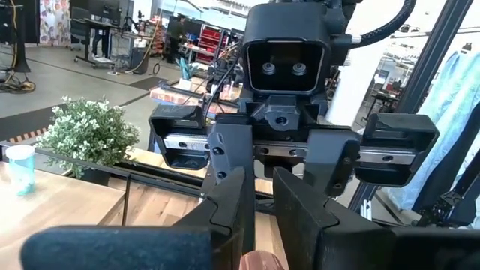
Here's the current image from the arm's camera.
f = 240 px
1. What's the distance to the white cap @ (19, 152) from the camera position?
0.307m.
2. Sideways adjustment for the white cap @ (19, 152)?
Left 0.295m.
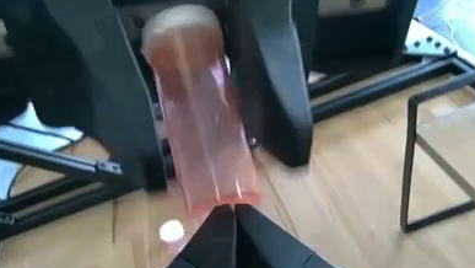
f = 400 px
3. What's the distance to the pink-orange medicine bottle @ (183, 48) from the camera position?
0.121m.
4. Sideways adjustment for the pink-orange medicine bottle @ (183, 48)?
Left 0.016m.
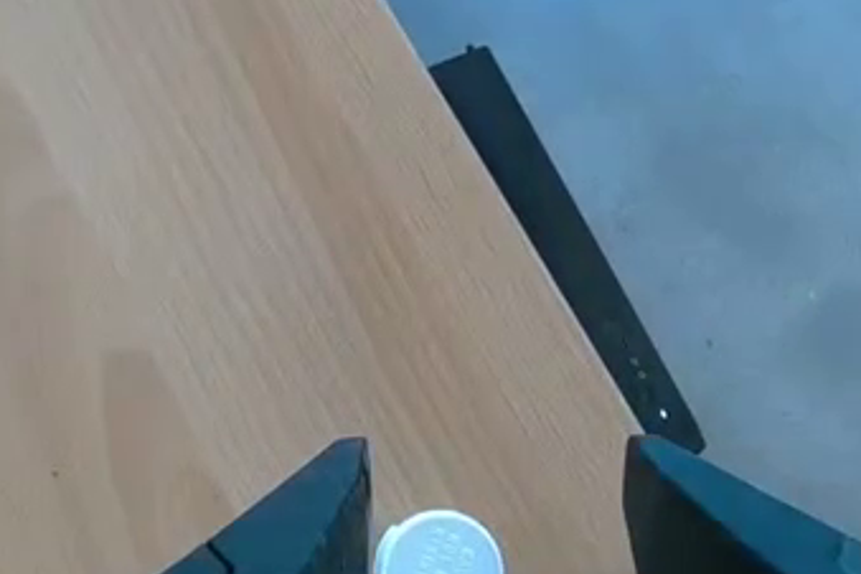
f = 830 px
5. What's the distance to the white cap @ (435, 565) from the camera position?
0.171m.
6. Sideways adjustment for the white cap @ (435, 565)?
Left 0.010m.
